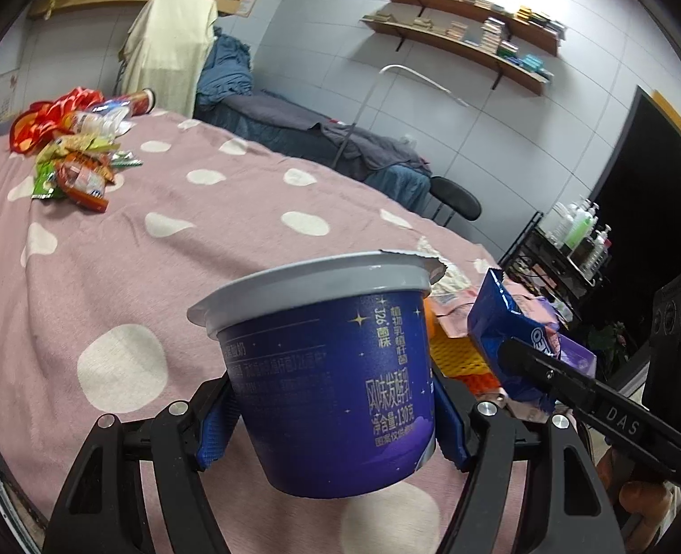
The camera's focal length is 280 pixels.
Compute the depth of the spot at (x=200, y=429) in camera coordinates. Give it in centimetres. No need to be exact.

6

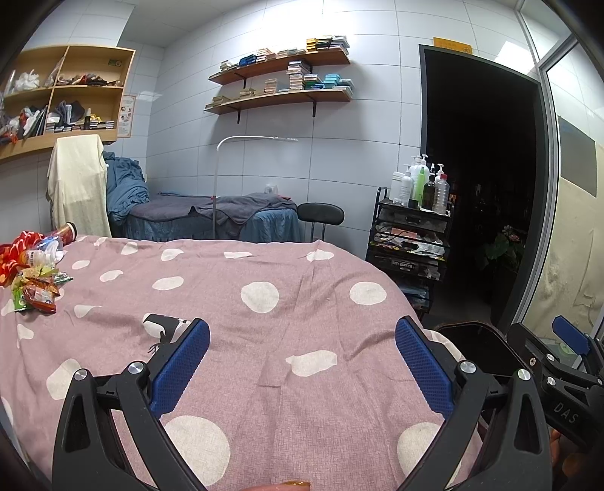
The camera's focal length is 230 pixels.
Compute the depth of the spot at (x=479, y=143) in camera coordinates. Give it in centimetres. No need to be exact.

194

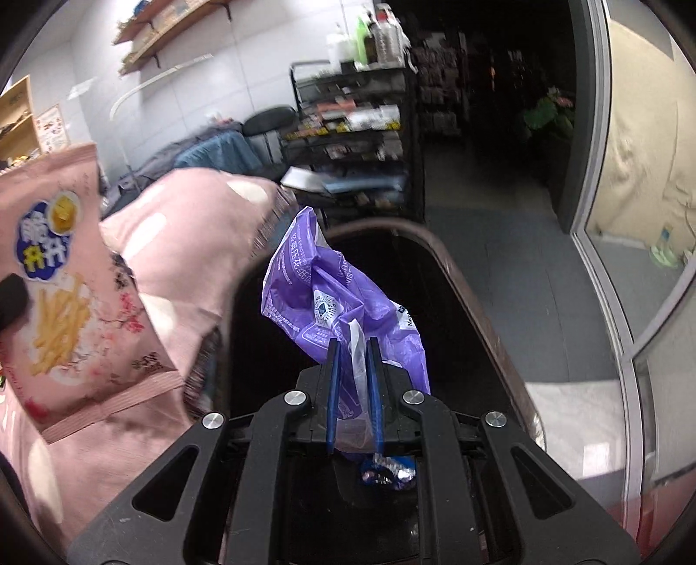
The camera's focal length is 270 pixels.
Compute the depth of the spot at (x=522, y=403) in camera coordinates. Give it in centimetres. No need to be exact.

13

